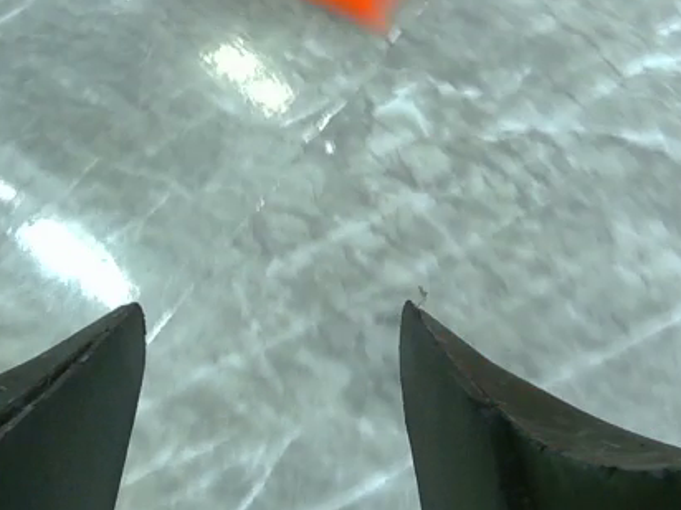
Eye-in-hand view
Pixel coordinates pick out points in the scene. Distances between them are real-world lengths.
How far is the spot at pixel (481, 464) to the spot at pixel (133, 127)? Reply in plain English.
The distance separating the spot at pixel (481, 464) and the spot at pixel (133, 127) is roughly 23.1 cm.

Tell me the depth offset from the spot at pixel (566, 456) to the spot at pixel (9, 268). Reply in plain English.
The front-to-back separation from the spot at pixel (566, 456) back to the spot at pixel (9, 268) is 20.6 cm.

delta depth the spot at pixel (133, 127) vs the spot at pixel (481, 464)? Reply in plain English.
The camera's distance to the spot at pixel (133, 127) is greater than its distance to the spot at pixel (481, 464) by 18.7 cm.

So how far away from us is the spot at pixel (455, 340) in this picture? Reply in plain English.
The spot at pixel (455, 340) appears at a camera distance of 12.1 cm.

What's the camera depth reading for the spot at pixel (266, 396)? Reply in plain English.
The depth of the spot at pixel (266, 396) is 28.7 cm.

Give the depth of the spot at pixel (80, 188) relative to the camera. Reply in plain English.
From the lens, the spot at pixel (80, 188) is about 27.2 cm away.

